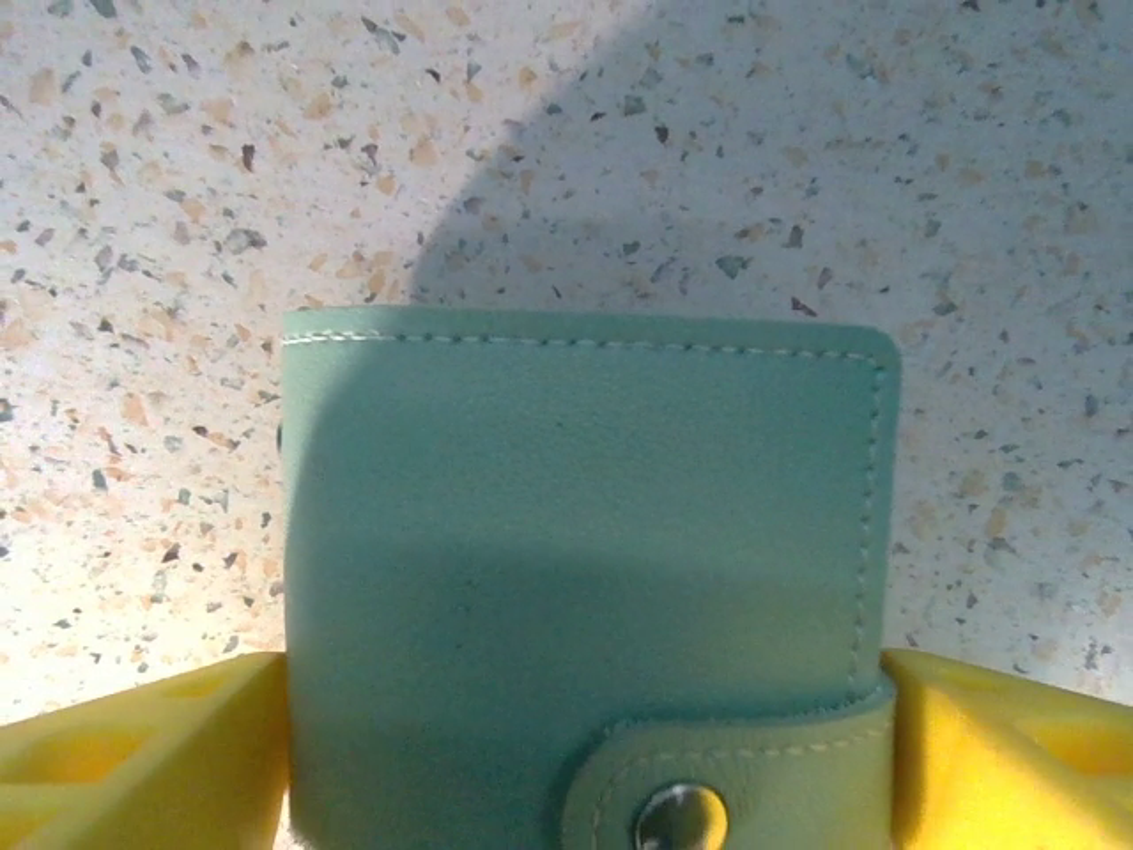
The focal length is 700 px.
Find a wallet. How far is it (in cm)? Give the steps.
Pixel: (588, 544)
Edges: (287, 578), (884, 578)
Size in pixels = 884 - 287 = 597 px
Physical size ~ 7.0 cm
Depth = focal length * physical size / size in pixels = 700 * 7.0 / 597 = 8.2 cm
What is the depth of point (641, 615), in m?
0.078
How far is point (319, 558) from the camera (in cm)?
8.0
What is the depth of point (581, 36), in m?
0.098
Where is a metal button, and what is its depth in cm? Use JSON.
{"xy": [682, 815], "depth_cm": 7.6}
